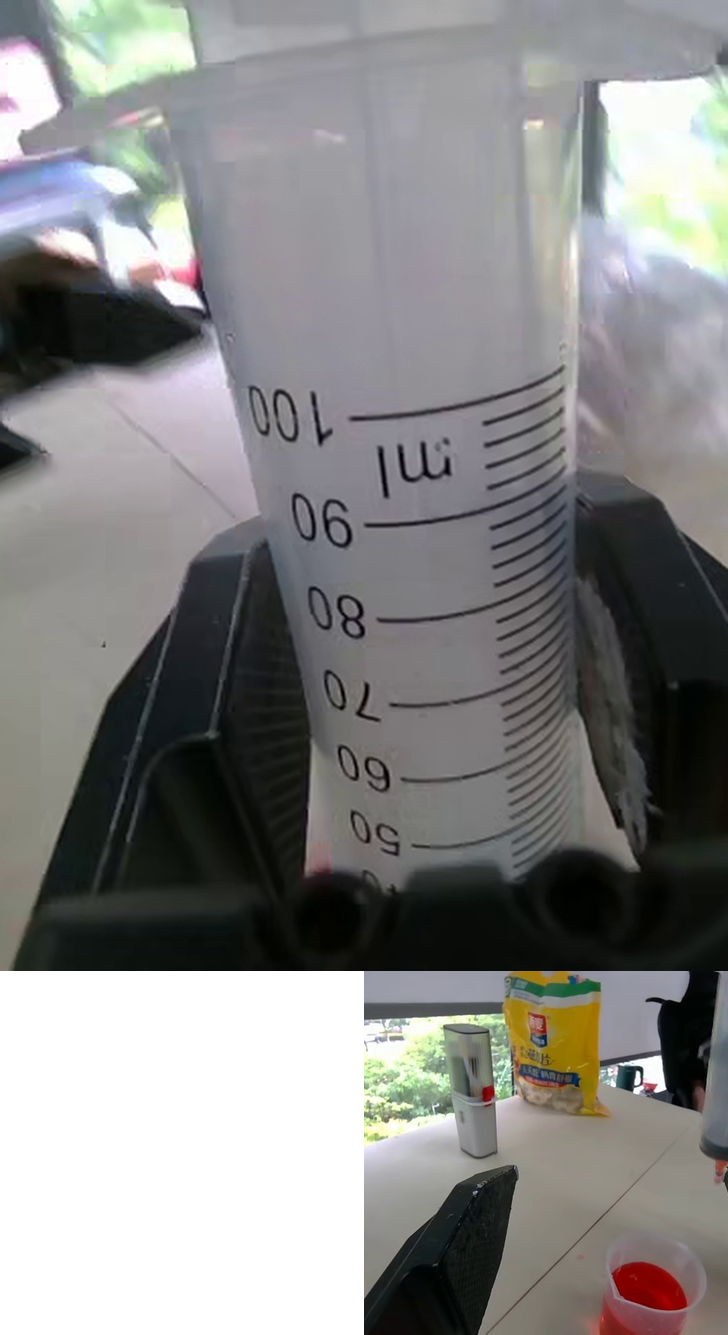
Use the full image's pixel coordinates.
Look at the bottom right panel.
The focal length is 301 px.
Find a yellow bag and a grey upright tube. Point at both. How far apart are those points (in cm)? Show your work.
Yellow bag: at (552, 1040), depth ≈ 57.4 cm
Grey upright tube: at (472, 1090), depth ≈ 43.0 cm
Gap across the image ≈ 16.0 cm
Depth gap = 57.4 − 43.0 = 14.4 cm
Distance = √(gap across the image² + depth gap²) = √(16.0² + 14.4²) = 21.5 cm
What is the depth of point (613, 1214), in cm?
39.3
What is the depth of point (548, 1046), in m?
0.579
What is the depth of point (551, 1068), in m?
0.599
